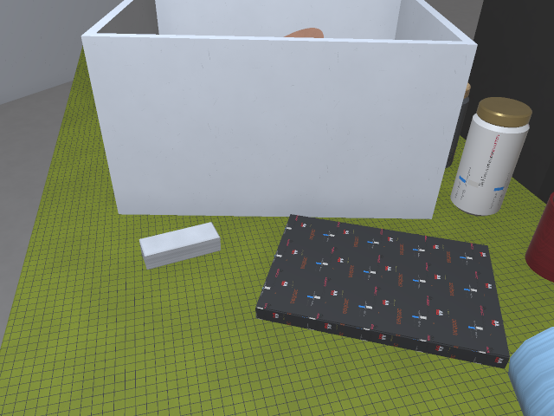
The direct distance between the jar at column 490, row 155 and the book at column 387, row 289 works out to nine inches.
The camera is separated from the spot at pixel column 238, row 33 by thirty inches.
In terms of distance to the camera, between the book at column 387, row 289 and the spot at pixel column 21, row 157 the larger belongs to the spot at pixel column 21, row 157.
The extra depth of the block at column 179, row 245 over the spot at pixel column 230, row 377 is four inches.
